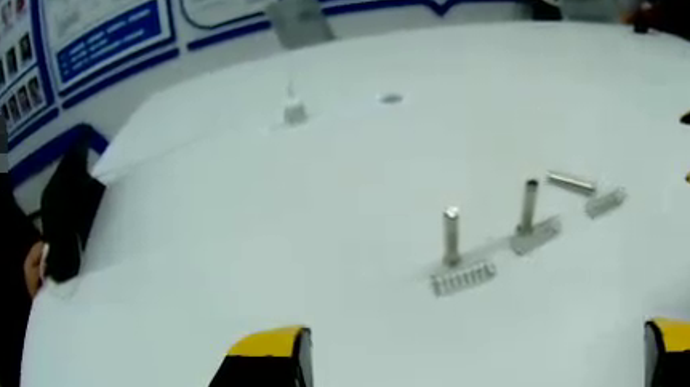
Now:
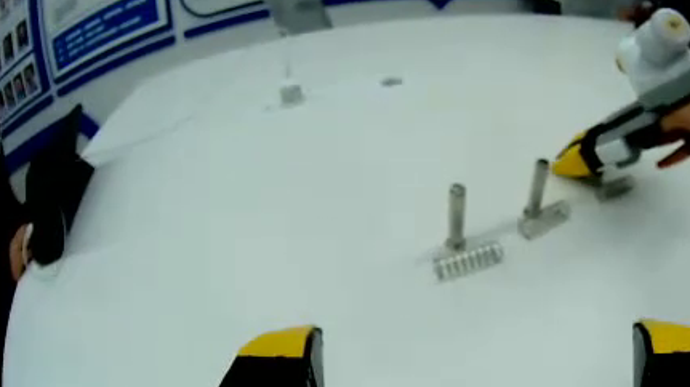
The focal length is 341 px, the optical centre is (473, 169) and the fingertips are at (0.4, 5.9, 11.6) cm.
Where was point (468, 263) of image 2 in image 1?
[463, 279]
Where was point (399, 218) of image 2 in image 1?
[398, 237]
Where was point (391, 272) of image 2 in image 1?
[390, 289]
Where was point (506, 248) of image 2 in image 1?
[499, 265]
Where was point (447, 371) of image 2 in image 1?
[443, 380]
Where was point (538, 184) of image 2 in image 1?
[529, 203]
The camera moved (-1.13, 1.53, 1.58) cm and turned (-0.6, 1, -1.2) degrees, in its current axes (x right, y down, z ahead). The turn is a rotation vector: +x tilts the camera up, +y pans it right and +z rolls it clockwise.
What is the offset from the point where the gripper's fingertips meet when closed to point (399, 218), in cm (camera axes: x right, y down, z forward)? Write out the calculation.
In image 1: (398, 237)
Lens distortion: too large to triangulate
Estimated depth ≈ 29.3 cm
Right of the camera ≈ -6.5 cm
Down from the camera ≈ 4.3 cm
Offset = (right, down, depth) − fingertips = (-6.5, 4.3, 29.3) − (0.4, 5.9, 11.6) = (-6.9, -1.6, 17.7) cm
Between the fingers? no
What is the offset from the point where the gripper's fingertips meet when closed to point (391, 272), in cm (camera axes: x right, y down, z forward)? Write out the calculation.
In image 1: (390, 289)
Lens distortion: too large to triangulate
Estimated depth ≈ 24.5 cm
Right of the camera ≈ -6.2 cm
Down from the camera ≈ 7.8 cm
Offset = (right, down, depth) − fingertips = (-6.2, 7.8, 24.5) − (0.4, 5.9, 11.6) = (-6.6, 1.9, 12.9) cm
Between the fingers? no
